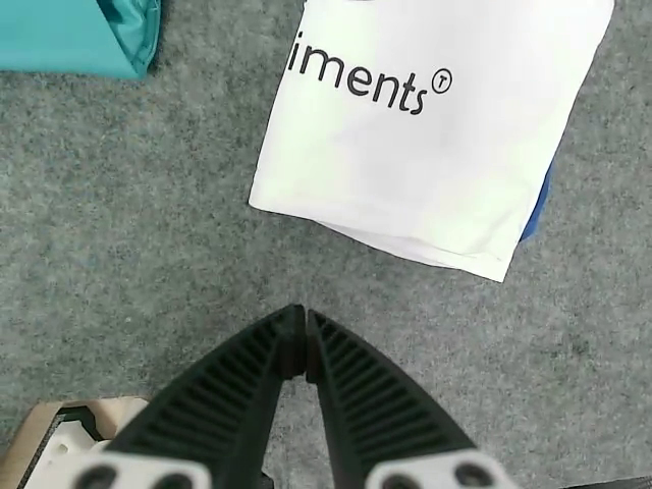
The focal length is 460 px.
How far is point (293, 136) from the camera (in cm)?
21.4
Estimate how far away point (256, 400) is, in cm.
9.5
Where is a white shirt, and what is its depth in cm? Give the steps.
Pixel: (439, 132)
Endpoints: (286, 60), (558, 145)
Size in the image = √((558 - 286)² + (145 - 60)²) = 285 px
Real size ≈ 14.0 cm
Depth = focal length × real size / size in the image = 460 × 14.0 / 285 = 22.6 cm
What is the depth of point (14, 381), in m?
0.237
